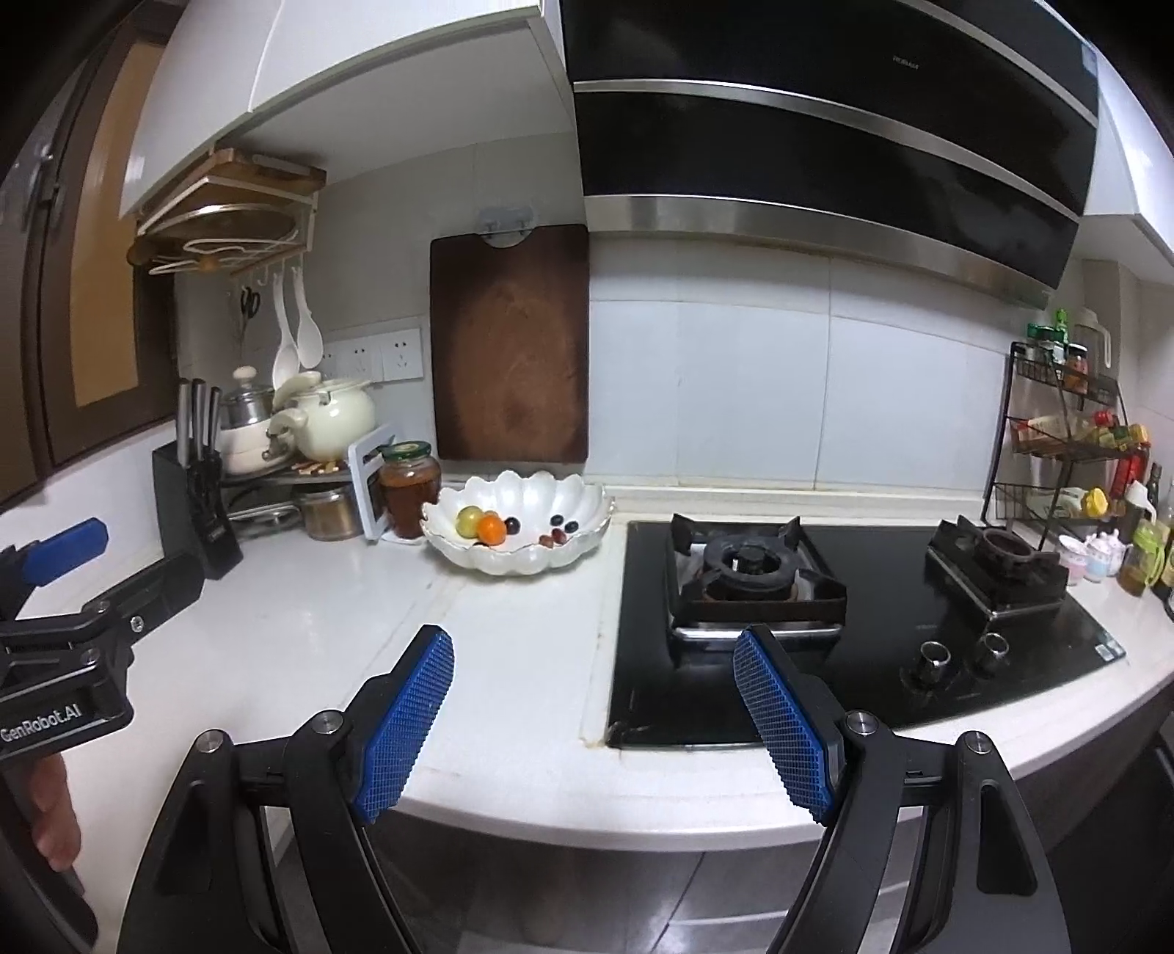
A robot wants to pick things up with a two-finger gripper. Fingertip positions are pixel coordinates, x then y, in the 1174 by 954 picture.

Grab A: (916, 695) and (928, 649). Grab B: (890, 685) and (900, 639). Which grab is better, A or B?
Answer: A

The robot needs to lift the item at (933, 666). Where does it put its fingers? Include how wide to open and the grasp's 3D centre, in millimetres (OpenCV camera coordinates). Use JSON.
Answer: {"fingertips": [[904, 661], [947, 683]], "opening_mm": 60, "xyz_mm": [353, 179, 359]}

